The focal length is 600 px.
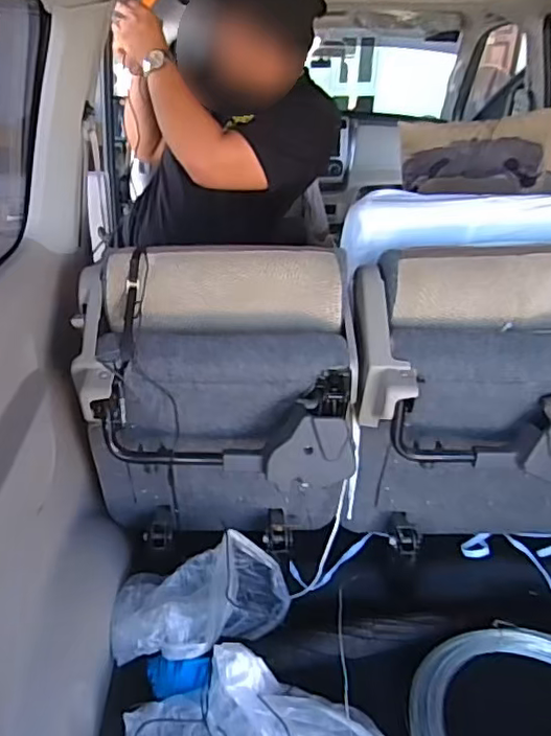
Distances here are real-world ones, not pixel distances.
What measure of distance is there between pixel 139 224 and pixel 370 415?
2.499 ft

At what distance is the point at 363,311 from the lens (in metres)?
1.049

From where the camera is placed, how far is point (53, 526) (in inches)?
38.76

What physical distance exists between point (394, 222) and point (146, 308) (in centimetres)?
50.7

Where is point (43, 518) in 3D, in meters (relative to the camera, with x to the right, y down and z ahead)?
(-0.373, 0.241, 0.927)

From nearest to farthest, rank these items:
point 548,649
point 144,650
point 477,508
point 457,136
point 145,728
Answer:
point 145,728 < point 144,650 < point 548,649 < point 477,508 < point 457,136

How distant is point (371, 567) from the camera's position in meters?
1.300

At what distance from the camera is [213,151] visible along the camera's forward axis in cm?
121.0

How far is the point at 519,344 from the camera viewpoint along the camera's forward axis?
1007 mm

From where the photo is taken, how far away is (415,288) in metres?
1.079

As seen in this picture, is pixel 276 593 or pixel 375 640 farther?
pixel 276 593

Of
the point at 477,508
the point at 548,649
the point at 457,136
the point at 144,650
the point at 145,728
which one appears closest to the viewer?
the point at 145,728

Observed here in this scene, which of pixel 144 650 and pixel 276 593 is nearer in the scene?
pixel 144 650

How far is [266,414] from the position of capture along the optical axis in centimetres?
106.1

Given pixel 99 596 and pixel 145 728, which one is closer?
pixel 145 728

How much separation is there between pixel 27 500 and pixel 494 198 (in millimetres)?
1016

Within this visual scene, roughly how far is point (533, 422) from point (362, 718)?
0.563m

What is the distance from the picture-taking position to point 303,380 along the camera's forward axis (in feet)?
3.278

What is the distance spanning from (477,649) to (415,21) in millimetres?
2364

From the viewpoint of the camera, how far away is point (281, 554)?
1223mm

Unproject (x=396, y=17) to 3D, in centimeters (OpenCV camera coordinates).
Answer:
(47.6, -140.6, 254.1)

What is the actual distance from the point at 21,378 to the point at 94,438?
0.718ft

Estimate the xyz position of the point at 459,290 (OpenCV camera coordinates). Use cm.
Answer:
(31.3, -13.2, 108.2)
